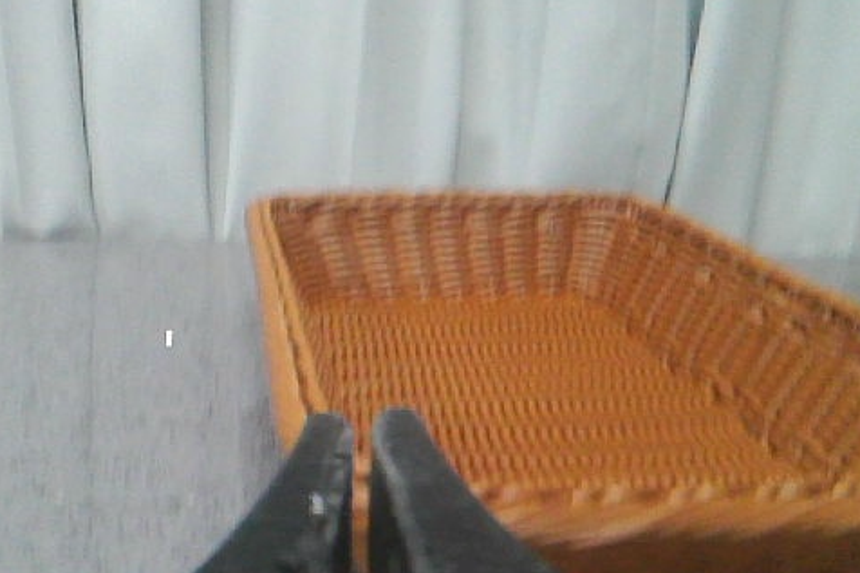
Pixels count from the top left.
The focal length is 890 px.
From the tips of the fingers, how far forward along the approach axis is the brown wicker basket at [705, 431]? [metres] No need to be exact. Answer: around 0.22 m
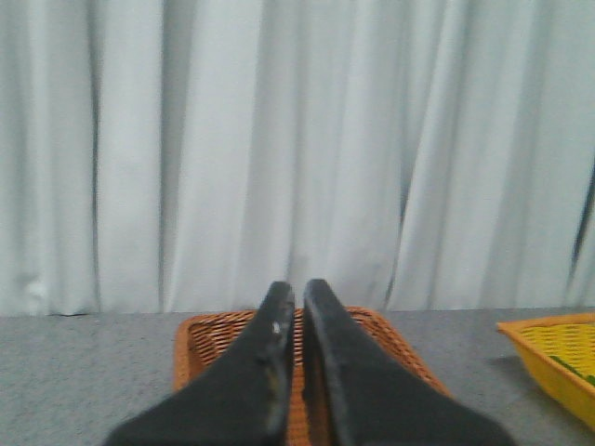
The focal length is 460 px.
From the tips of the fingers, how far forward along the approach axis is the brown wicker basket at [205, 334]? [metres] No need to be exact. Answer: around 0.33 m
